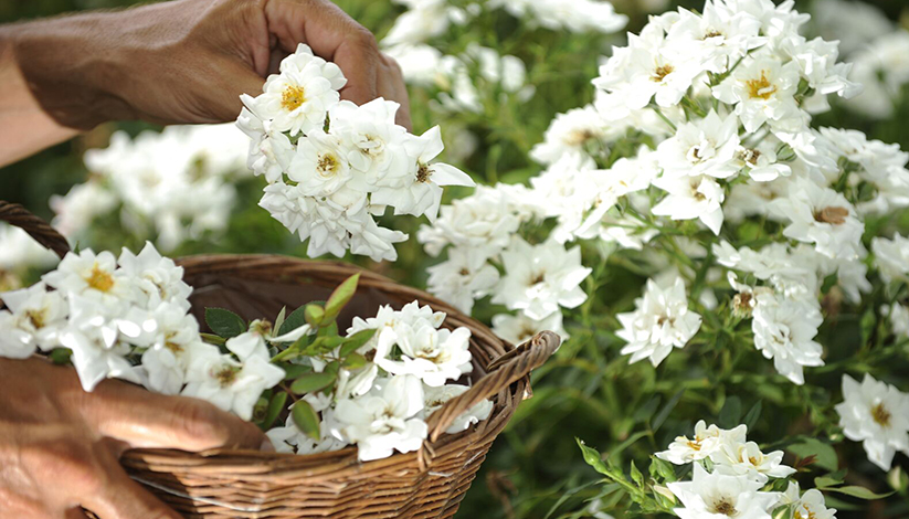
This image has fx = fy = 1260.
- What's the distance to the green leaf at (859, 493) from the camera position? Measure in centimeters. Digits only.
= 53.1
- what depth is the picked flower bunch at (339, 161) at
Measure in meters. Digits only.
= 0.496
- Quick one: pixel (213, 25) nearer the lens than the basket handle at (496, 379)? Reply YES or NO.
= NO
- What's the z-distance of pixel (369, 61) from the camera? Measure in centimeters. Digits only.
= 56.6
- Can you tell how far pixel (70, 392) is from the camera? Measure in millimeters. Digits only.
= 447
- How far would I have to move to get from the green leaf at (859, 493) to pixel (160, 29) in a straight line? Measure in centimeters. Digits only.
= 38.0
